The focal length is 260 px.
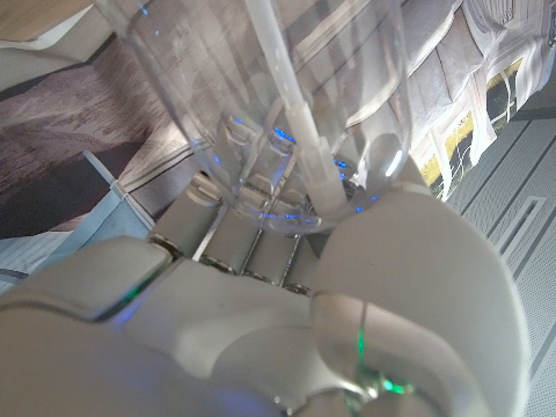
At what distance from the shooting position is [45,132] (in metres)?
0.36

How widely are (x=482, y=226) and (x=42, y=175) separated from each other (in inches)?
72.84

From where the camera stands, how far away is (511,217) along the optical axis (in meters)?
1.36

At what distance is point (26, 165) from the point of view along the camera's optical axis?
348mm

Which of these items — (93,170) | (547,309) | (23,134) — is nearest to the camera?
(23,134)

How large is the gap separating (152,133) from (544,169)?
205.6cm

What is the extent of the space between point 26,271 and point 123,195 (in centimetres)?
15.8

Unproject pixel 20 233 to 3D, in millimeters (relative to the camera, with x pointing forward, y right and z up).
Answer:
(356, -334, -30)

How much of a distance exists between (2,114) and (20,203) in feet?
0.33

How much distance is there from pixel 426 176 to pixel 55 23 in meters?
0.80

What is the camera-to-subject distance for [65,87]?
0.40m

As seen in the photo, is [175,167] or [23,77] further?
[175,167]

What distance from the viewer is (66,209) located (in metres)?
0.37

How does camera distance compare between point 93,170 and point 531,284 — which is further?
point 531,284

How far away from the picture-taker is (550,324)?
967mm

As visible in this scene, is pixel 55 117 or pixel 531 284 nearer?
pixel 55 117

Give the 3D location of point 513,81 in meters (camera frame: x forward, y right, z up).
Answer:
(0.840, 0.810, 0.402)

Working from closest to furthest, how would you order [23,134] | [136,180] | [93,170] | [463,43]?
[23,134] → [93,170] → [136,180] → [463,43]

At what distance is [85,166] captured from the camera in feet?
1.28

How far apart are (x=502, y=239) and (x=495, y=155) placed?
71.3 cm

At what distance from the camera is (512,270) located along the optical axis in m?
1.18

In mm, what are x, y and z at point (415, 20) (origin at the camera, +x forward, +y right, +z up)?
(591, 323, 407)

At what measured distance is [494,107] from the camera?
83.8 centimetres
